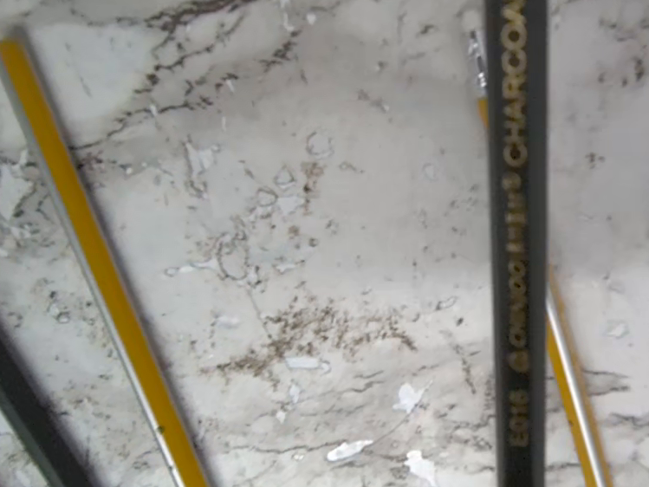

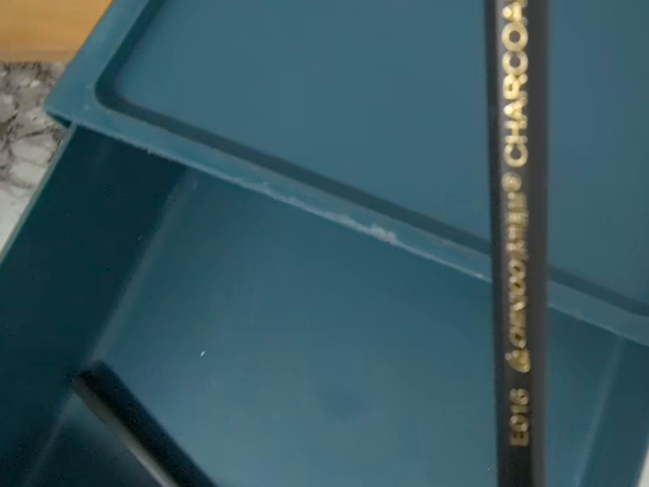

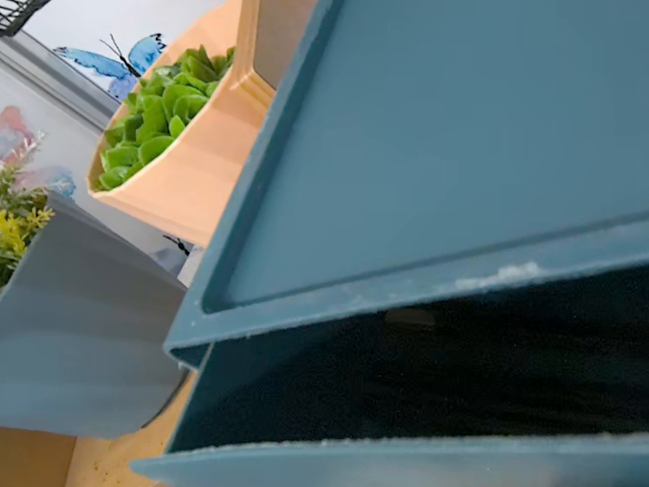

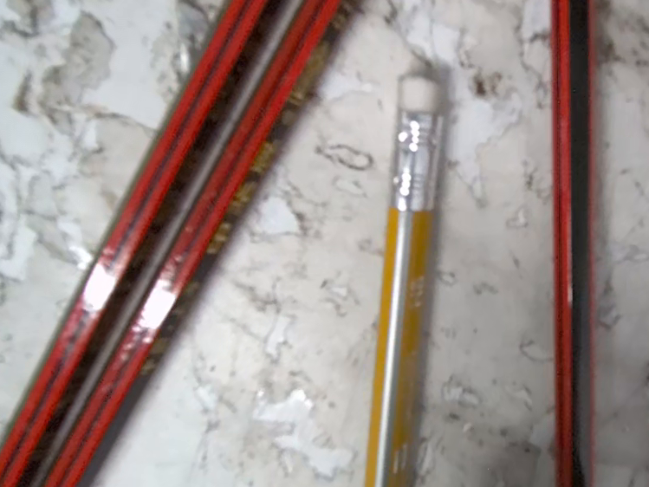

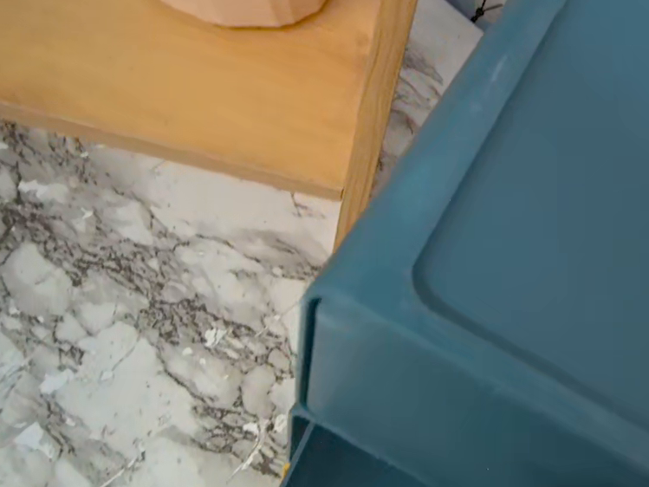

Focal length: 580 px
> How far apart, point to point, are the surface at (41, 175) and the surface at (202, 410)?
My estimate is 0.149m.
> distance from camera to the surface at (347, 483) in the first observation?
Approximately 0.170m.
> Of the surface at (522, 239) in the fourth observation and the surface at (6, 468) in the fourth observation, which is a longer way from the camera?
That would be the surface at (6, 468) in the fourth observation.
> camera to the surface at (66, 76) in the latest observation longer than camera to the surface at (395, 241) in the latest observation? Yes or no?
yes
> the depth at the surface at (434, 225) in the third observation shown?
0.108m from the camera.
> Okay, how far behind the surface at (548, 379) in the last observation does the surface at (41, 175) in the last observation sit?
Depth difference is 0.273m.
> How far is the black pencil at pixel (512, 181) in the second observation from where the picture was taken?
Approximately 0.065m.
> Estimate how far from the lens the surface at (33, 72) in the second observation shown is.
The camera is 0.479m from the surface at (33, 72) in the second observation shown.
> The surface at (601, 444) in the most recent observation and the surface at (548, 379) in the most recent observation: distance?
Somewhere around 0.014m.
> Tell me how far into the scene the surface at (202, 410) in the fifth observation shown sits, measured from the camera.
About 0.316m from the camera.
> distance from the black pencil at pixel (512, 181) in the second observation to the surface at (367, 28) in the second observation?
Best guess: 0.119m.
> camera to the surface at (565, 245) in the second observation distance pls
That's 0.142m.
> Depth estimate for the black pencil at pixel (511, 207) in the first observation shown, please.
That's 0.066m.
